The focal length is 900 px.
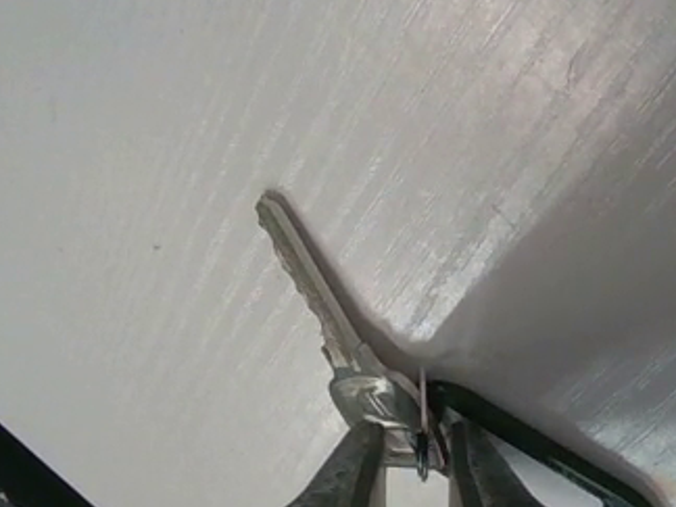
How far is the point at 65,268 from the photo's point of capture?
197 millimetres

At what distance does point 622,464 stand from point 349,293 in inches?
2.02

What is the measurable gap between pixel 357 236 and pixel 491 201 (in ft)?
0.086

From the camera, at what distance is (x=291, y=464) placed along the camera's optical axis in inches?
7.36

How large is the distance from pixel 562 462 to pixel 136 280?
9.2 centimetres

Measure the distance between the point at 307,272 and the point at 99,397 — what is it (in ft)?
0.315

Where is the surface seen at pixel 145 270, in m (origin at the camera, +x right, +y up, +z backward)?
(-0.037, -0.004, -0.180)

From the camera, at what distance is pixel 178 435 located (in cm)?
20.8

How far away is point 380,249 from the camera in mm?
138

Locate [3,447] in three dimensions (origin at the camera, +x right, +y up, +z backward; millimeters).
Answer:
(-109, -64, -301)

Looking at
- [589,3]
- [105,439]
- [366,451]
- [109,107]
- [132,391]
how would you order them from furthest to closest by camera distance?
1. [105,439]
2. [132,391]
3. [109,107]
4. [366,451]
5. [589,3]

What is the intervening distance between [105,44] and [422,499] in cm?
9.7

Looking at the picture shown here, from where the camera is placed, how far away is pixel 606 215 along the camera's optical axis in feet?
0.365

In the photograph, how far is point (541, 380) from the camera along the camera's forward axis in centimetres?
13.3

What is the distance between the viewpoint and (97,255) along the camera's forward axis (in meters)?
0.187

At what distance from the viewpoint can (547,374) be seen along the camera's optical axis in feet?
0.432

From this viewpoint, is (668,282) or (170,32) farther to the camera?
(170,32)

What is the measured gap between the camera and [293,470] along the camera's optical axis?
188 mm

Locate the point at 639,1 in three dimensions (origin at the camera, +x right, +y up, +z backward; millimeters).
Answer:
(32, 27, -96)

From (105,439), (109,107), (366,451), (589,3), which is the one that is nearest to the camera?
(589,3)

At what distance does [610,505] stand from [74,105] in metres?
0.114

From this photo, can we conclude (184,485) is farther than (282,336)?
Yes
